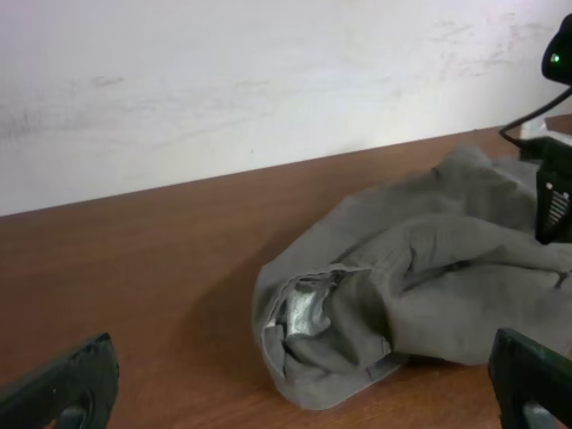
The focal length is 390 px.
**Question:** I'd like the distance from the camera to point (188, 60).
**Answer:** 53.7 cm

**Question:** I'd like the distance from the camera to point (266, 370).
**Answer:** 35.2 cm

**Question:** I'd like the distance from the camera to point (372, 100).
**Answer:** 65.4 cm

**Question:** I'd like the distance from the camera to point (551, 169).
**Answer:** 36.2 cm

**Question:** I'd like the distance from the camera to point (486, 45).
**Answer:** 66.2 cm

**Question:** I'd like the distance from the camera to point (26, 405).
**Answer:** 6.8 cm

